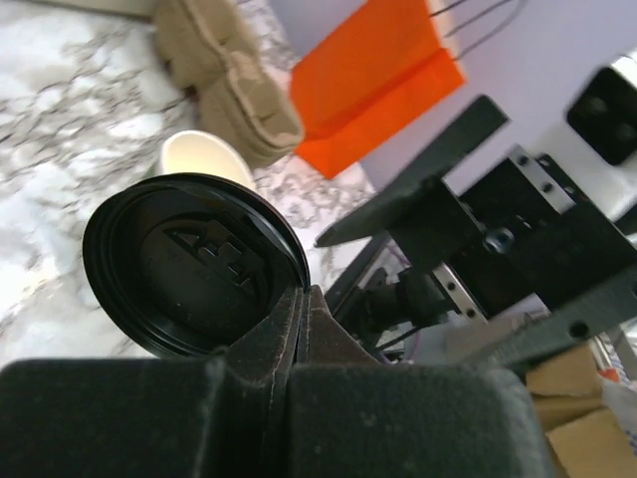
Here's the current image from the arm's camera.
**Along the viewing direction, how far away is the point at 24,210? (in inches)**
Around 11.9 in

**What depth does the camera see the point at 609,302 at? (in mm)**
Around 179 mm

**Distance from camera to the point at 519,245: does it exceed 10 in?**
Nope

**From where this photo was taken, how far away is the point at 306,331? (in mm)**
Around 96 mm

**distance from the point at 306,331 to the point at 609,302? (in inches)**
Around 6.3 in

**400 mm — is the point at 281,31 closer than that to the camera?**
Nope

